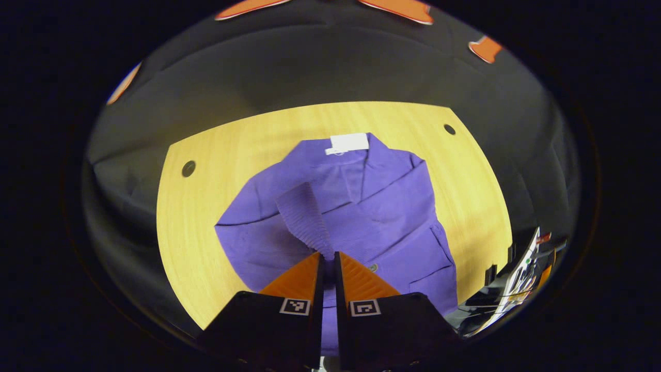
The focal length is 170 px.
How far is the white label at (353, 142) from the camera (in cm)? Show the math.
Real span: about 9.4 cm
Edges: (331, 145), (368, 141)
Span in the image = sqrt((368 - 331)^2 + (145 - 141)^2) = 37 px
Distance from the camera = focal length * real span / span in the image = 170 * 9.4 / 37 = 43.2 cm
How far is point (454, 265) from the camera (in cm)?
28.0
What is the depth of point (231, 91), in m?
0.28
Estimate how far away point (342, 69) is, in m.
0.30
